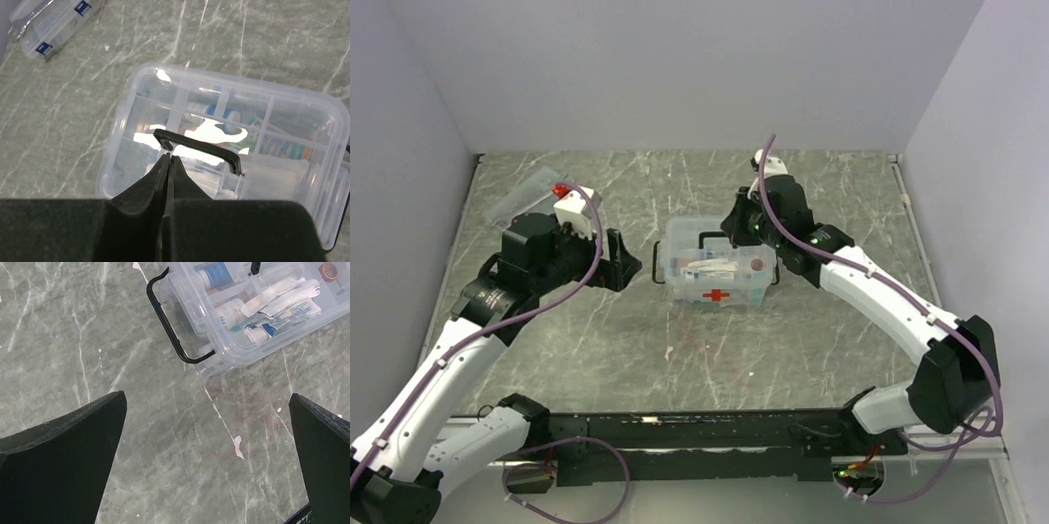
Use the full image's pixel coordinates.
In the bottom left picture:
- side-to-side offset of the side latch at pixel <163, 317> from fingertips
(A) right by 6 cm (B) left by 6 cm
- B
